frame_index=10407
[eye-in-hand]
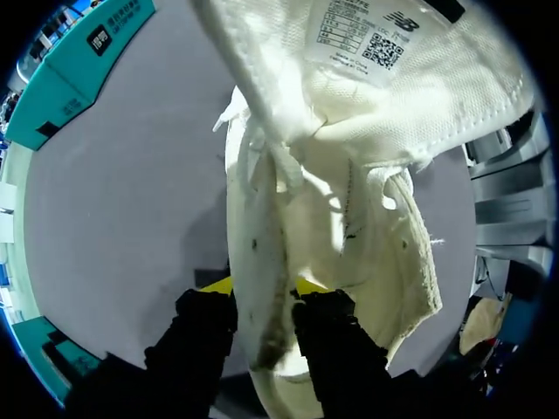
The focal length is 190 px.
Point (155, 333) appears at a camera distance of 126 millimeters.
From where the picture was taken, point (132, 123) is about 146 millimeters away.
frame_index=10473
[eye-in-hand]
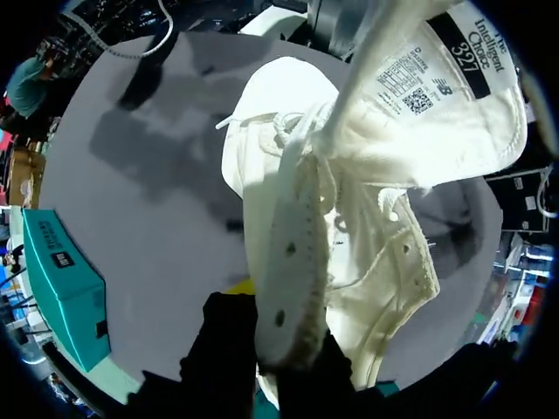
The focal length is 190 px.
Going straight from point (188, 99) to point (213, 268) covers 284 millimeters.
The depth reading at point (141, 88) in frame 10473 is 258 millimeters.
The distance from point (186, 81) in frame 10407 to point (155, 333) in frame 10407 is 273 millimeters.
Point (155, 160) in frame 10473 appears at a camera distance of 254 millimeters.
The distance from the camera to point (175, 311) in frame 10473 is 249 millimeters.
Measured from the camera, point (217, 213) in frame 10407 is 143 millimeters away.
